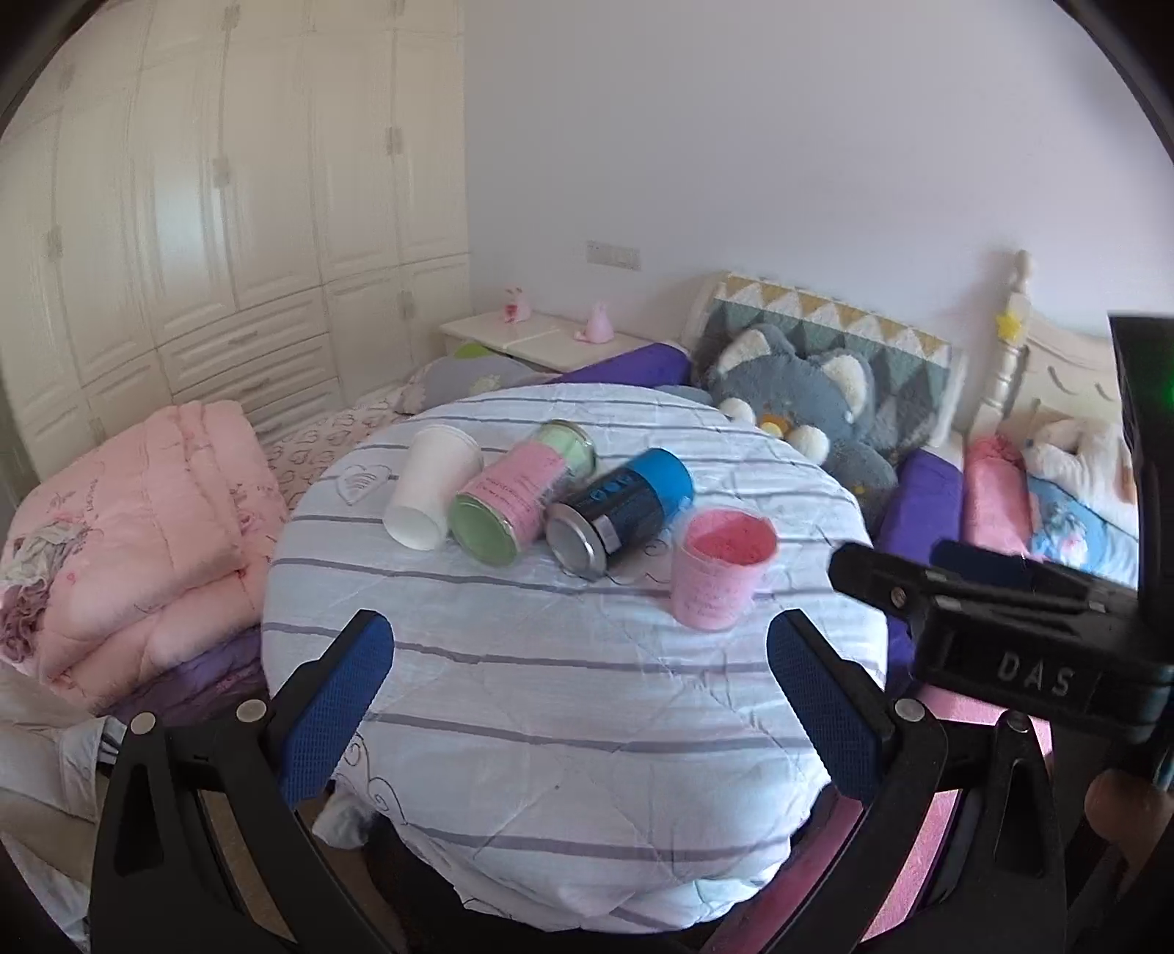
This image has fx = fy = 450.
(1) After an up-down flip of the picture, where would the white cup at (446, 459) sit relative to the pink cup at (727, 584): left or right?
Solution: left
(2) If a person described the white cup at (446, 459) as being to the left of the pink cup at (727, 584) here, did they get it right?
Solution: yes
